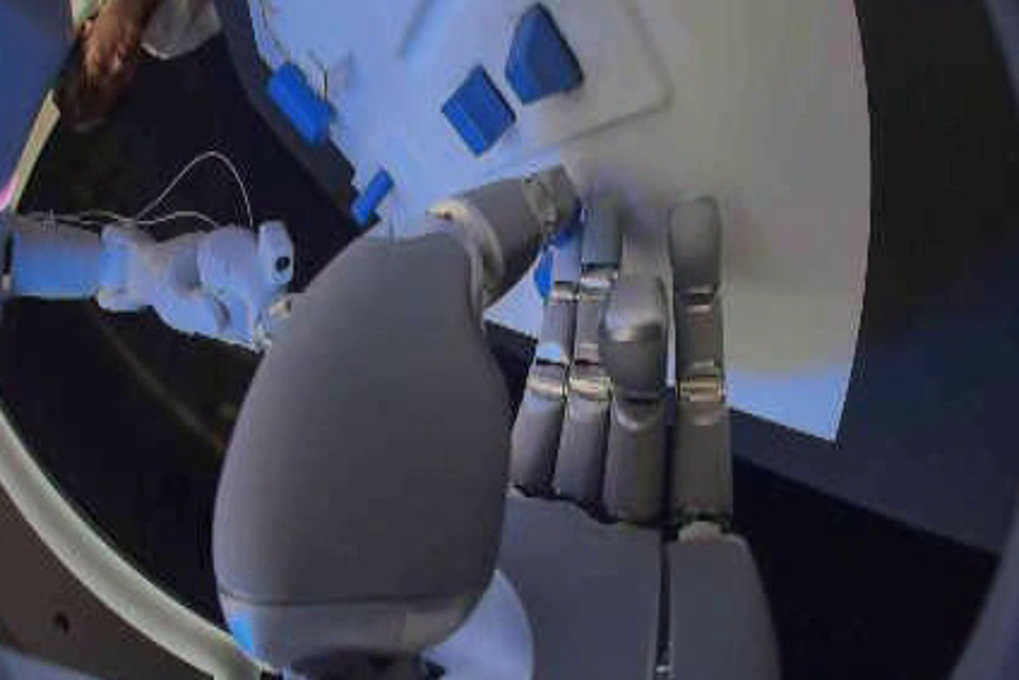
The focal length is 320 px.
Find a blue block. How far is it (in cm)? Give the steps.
Position in the image: (477, 111)
Edge pixels: (459, 84), (496, 138)
Size in the image = √((496 - 459)² + (138 - 84)²) = 65 px
True size ≈ 2.0 cm
Distance = focal length × true size / size in the image = 320 × 2.0 / 65 = 9.8 cm
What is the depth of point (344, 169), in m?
0.366
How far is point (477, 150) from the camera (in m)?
0.113
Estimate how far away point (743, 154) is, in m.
0.070
